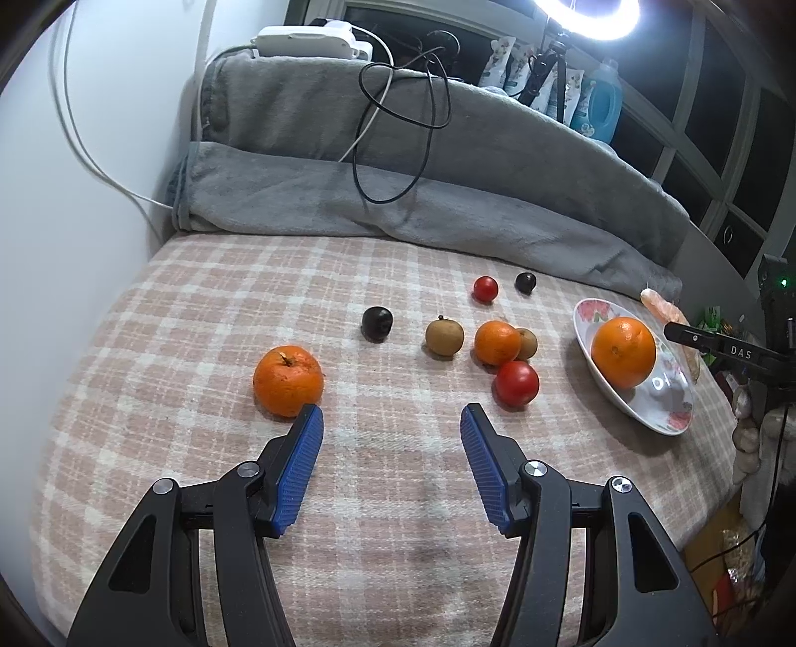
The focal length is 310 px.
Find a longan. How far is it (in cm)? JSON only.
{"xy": [445, 337], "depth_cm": 21.4}
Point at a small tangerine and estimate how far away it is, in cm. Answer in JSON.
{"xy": [497, 343], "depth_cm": 21.4}
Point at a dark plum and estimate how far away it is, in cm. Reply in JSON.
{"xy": [377, 324], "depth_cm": 21.9}
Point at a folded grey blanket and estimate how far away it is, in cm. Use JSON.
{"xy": [398, 208], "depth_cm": 32.2}
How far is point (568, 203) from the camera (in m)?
0.36
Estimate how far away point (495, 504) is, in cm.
7.2
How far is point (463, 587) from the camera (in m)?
0.11
